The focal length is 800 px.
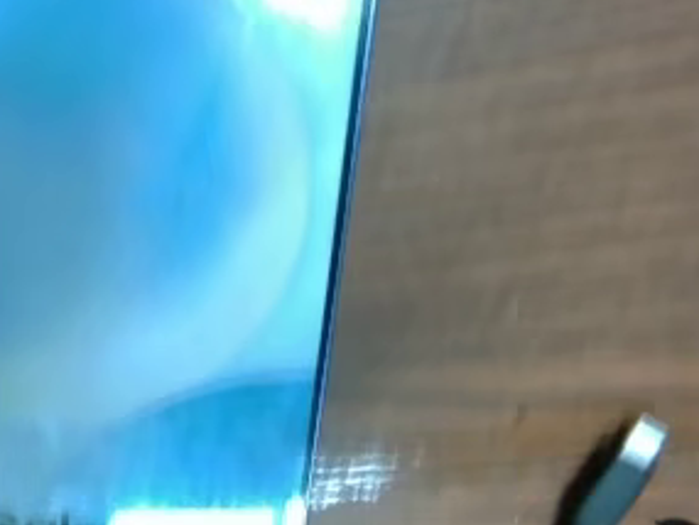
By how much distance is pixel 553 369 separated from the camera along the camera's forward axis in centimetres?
18.8

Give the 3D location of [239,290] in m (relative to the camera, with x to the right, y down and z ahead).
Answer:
(-0.022, 0.006, 0.159)

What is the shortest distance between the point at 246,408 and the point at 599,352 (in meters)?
0.080

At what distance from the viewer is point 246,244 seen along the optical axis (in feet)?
0.514

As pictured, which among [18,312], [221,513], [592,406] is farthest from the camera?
[592,406]

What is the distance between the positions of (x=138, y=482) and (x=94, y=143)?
0.073 m

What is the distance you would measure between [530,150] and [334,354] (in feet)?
0.190

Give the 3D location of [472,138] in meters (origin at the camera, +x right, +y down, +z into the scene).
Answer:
(0.024, -0.025, 0.169)

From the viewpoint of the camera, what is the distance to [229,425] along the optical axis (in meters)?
0.167

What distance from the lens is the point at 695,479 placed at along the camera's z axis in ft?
0.672

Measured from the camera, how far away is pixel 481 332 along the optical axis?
182 mm

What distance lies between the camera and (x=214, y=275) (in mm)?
157

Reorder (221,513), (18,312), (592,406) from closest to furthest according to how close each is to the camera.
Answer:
(18,312) < (221,513) < (592,406)

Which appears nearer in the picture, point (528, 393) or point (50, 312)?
point (50, 312)

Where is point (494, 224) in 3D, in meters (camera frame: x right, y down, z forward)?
(0.029, -0.008, 0.175)

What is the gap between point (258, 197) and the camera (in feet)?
0.507

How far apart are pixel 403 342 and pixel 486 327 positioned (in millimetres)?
18

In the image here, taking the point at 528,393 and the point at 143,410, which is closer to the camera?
the point at 143,410

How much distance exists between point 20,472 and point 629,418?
139mm

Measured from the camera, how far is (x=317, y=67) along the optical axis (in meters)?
0.150

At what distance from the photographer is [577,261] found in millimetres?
181

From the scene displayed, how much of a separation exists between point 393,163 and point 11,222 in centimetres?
7.7
